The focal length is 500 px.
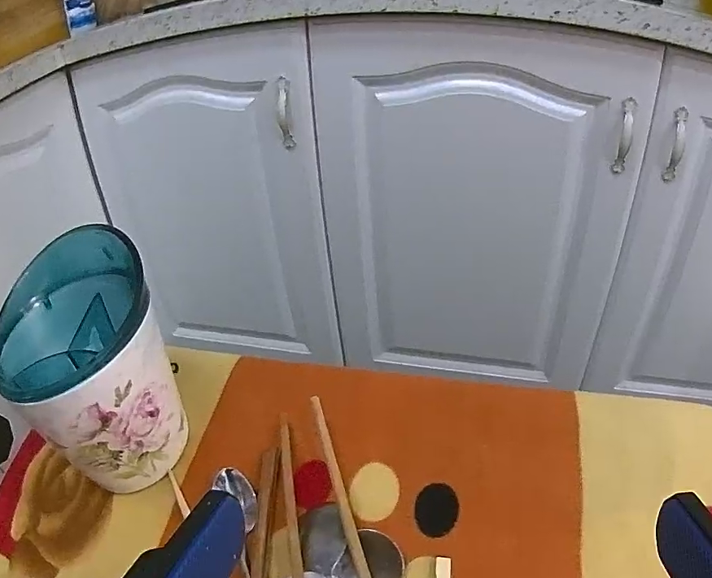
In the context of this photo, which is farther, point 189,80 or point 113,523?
point 189,80

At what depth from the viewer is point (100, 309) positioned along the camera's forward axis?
318 millimetres

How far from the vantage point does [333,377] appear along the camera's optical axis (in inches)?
14.64

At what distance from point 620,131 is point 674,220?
158mm

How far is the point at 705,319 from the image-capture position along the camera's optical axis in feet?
2.189

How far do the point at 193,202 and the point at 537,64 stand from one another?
57.3 cm

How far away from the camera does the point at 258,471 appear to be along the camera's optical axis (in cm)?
31.2

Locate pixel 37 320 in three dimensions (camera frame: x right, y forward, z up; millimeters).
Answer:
(-225, 300, -13)

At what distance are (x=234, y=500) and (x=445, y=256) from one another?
0.668m

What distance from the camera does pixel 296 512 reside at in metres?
0.283

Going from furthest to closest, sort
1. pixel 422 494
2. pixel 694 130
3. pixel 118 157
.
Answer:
pixel 118 157 > pixel 694 130 > pixel 422 494

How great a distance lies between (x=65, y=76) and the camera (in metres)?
0.707

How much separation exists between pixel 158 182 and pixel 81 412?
25.40 inches

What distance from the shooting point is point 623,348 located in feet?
2.473

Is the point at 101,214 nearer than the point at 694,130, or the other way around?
the point at 694,130

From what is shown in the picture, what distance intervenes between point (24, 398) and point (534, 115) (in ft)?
1.958

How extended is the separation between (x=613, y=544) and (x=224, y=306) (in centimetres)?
83.3

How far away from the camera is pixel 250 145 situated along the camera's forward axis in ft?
2.359

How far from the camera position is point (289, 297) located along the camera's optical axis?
35.13 inches

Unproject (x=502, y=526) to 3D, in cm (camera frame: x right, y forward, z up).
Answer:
(8.3, 26.0, -13.8)

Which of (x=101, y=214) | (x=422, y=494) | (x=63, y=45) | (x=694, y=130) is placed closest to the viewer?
(x=422, y=494)

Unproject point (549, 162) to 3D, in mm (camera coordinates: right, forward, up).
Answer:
(245, 607, 172)
